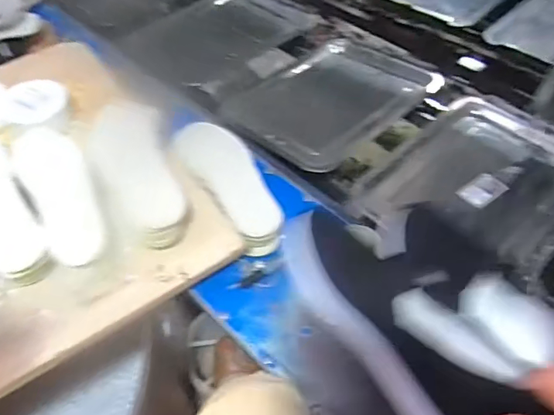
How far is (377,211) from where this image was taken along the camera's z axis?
69.6cm

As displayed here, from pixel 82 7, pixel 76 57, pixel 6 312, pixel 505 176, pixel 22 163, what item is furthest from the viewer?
pixel 82 7

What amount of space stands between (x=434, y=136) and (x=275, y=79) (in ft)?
1.057

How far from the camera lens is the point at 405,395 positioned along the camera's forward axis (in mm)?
403

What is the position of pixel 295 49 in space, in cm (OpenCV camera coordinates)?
(3.9, -32.4, 99.2)

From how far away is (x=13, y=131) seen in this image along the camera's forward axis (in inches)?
28.69

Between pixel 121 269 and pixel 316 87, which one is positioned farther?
pixel 316 87

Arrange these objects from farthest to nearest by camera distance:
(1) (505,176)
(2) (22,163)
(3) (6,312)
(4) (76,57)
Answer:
1. (4) (76,57)
2. (1) (505,176)
3. (2) (22,163)
4. (3) (6,312)

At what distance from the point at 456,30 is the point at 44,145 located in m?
0.850

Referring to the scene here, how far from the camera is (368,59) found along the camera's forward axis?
978mm

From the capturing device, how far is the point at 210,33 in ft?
3.245

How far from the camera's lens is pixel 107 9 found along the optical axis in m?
1.173

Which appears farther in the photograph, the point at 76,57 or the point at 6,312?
the point at 76,57

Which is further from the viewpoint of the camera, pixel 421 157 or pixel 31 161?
pixel 421 157

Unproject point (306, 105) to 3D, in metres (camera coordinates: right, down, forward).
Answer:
(0.055, -0.193, 0.920)

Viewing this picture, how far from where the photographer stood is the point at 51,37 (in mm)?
1017

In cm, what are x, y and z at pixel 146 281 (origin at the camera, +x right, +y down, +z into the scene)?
(-16.9, 9.6, 62.9)

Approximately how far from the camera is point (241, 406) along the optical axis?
1.765 feet

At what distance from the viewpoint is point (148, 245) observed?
0.651 m

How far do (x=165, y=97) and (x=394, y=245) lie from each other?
0.567 m

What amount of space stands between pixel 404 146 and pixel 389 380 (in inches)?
18.88

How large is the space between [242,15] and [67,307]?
717mm

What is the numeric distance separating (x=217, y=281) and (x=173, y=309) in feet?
2.130
